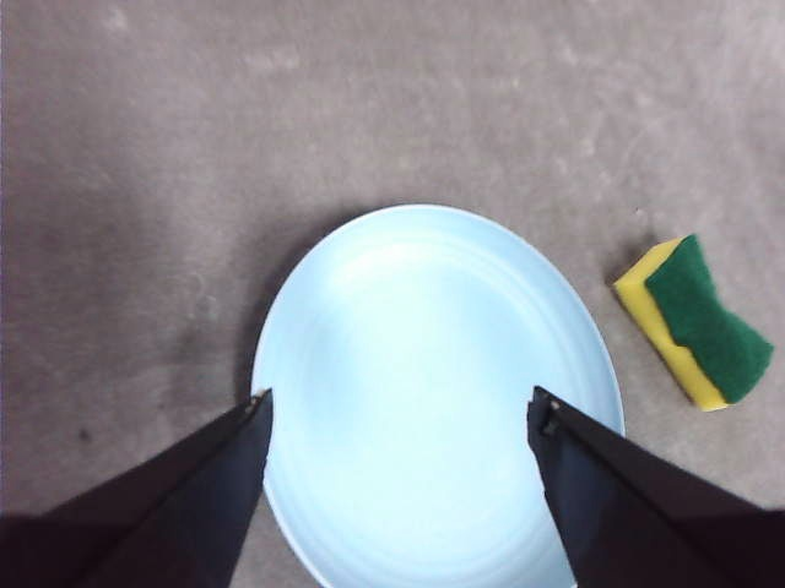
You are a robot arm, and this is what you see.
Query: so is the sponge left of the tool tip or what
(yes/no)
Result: No
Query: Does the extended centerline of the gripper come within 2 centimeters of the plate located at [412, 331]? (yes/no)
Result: No
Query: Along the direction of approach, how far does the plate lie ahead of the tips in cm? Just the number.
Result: 15.2
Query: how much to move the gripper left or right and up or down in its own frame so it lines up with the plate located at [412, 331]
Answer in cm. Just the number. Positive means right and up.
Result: [0.6, -4.8]
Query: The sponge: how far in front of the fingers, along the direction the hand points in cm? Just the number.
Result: 20.5
